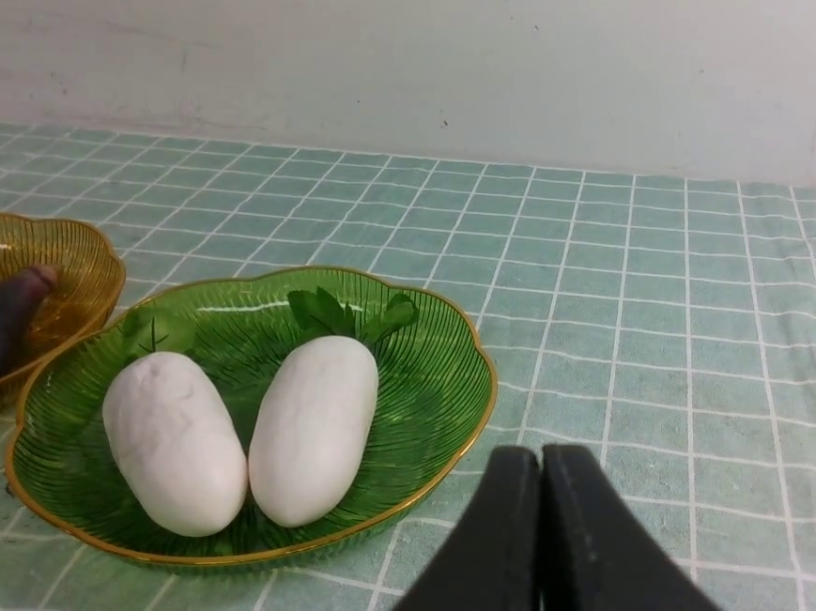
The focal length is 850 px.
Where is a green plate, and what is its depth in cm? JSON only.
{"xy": [438, 382], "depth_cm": 51.7}
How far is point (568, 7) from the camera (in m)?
0.75
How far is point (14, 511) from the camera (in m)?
0.43
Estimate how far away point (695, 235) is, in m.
0.71
